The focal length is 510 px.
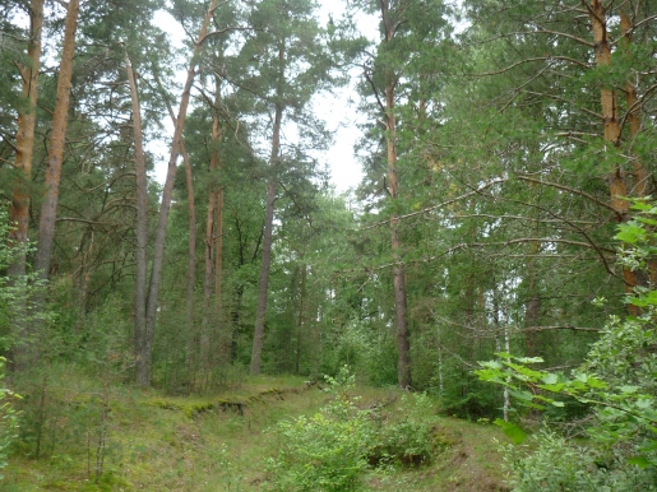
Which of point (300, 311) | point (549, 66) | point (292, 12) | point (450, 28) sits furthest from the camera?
point (300, 311)

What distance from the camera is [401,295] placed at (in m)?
14.6

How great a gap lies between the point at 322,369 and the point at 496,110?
19.9m

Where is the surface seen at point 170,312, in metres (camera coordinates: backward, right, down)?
(-14.32, -4.48, 1.90)

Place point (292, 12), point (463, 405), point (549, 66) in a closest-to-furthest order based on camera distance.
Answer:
1. point (549, 66)
2. point (463, 405)
3. point (292, 12)

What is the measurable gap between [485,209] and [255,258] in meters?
25.0

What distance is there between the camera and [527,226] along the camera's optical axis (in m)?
6.56

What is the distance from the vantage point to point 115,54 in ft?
41.4

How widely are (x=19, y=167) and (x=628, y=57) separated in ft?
33.3

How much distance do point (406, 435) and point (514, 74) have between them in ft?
23.0

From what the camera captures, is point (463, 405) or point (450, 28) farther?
point (463, 405)

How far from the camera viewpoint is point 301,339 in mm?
27465

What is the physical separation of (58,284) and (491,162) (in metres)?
8.72

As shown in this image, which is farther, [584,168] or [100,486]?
[100,486]

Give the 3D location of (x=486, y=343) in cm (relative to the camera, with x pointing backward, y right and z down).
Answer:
(-1253, 388, 240)

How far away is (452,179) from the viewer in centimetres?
637

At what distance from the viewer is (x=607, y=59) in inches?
243

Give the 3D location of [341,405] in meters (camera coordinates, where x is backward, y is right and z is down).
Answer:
(-8.19, 0.20, 2.59)

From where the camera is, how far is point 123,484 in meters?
7.59

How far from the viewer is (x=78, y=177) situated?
14.1 m

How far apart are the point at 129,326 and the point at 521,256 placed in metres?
9.97

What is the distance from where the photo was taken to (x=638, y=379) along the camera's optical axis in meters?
3.64

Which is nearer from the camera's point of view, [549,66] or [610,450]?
[610,450]
